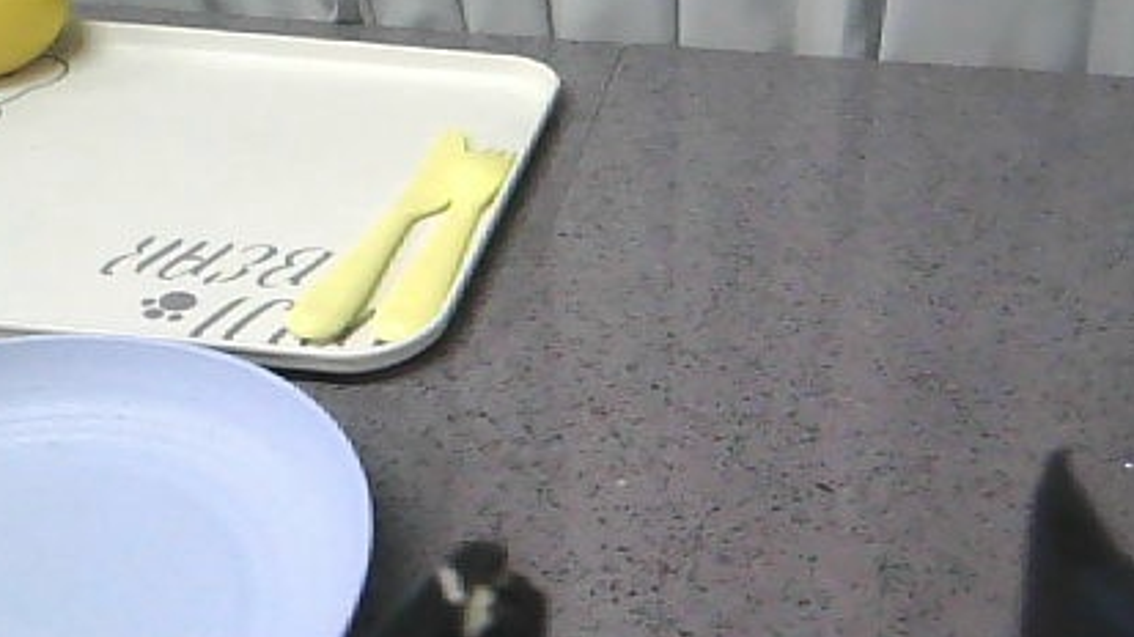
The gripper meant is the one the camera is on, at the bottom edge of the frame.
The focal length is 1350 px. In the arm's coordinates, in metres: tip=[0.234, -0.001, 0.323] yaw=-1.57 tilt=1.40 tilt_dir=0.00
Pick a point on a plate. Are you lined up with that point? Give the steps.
Plate: pixel (124, 525)
Where the gripper would land if lowered vertically: below the picture
Offset right in the picture ≈ -0.195 m
Offset up in the picture ≈ 0.233 m
Picture right, in the arm's axes = (cos(yaw), sin(yaw)) = (cos(-1.57), sin(-1.57)) = (0.001, -1.000)
Picture up, in the arm's axes = (-sin(yaw), cos(yaw)) = (1.000, 0.001)
Move = offset right × picture right + offset up × picture up = -0.195 × (0.001, -1.000) + 0.233 × (1.000, 0.001) = (0.233, 0.195) m
Goal = tip + move = (0.234, -0.001) + (0.233, 0.195) = (0.467, 0.194) m
Length of the move = √(0.233² + 0.195²) = 0.304 m
Lined up (within 0.02 m)? 0.304 ≥ 0.02, so no
